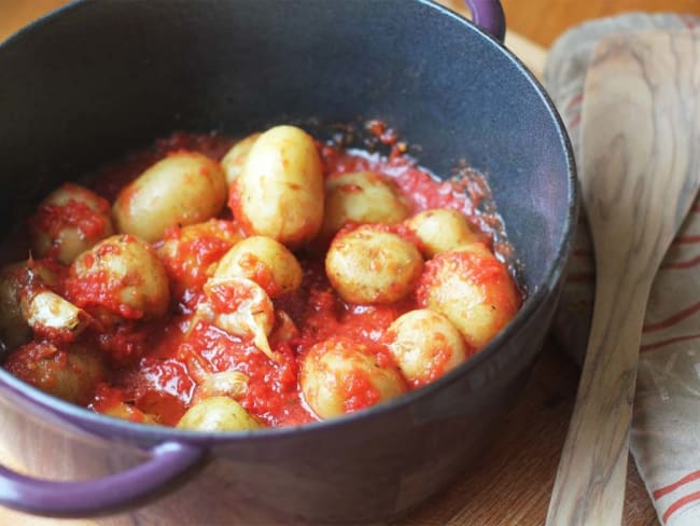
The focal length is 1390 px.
1. Hey, how wide's the potato at (281,188) in cm? No need to be exact.
4
2. I'd like the distance from the camera to the potato at (281,188). Report lengths in cm. No need to be exact.
60
